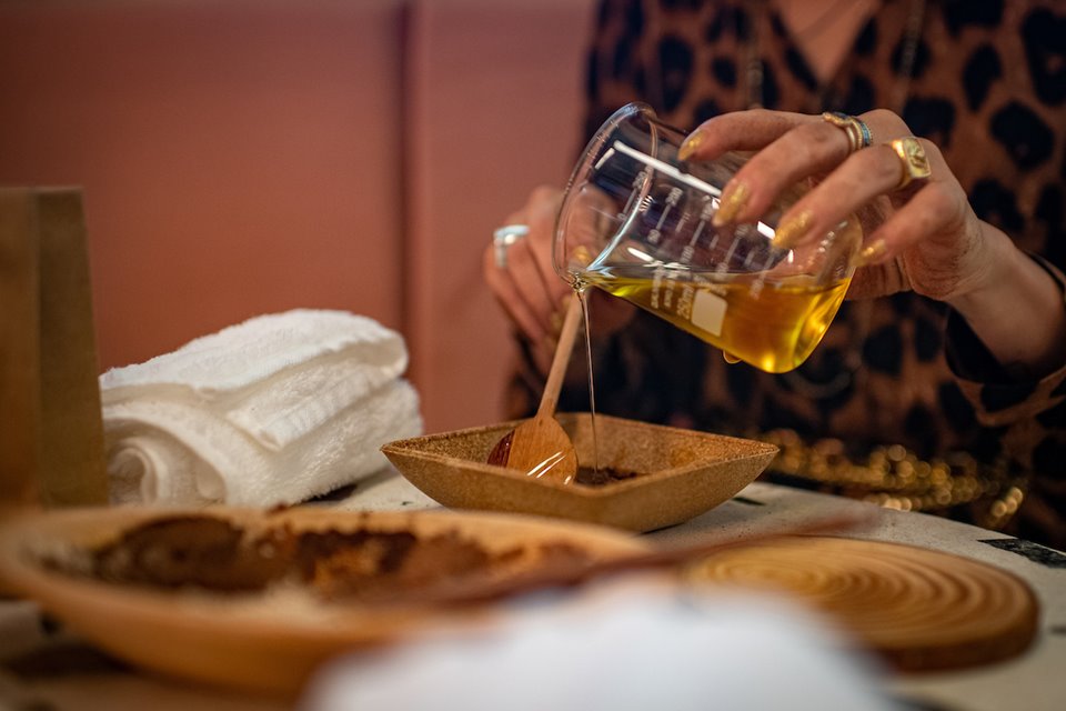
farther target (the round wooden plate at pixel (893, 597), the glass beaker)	The glass beaker.
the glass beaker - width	6.6 cm.
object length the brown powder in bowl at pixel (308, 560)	15.4 cm.
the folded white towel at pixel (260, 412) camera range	57.7 cm.
